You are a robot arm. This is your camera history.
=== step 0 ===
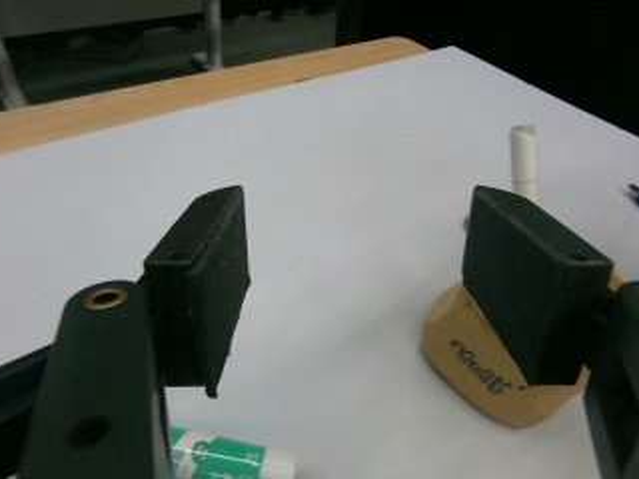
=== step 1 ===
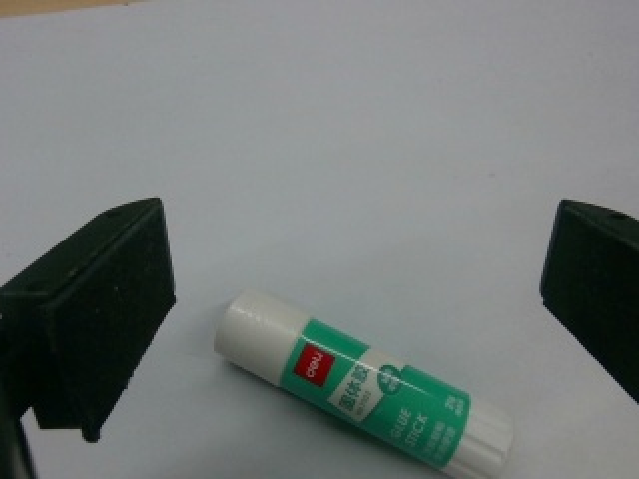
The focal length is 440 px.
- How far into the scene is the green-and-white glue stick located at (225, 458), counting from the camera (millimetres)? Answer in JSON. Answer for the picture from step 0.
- {"result_mm": 180}
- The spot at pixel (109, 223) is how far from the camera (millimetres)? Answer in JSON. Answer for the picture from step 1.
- {"result_mm": 83}
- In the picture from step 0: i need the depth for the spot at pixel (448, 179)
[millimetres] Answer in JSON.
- {"result_mm": 384}
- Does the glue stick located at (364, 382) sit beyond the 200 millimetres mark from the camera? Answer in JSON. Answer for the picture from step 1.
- {"result": false}
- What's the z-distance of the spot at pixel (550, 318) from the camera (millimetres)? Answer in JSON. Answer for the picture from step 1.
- {"result_mm": 176}
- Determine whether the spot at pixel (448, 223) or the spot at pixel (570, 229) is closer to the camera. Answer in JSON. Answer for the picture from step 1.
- {"result": "spot at pixel (570, 229)"}
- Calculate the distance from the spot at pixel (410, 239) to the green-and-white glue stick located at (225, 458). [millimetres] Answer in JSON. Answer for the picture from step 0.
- {"result_mm": 201}
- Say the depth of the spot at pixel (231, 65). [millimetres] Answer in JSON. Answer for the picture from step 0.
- {"result_mm": 1881}
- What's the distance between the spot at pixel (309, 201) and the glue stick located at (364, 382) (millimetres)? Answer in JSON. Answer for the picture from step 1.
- {"result_mm": 95}
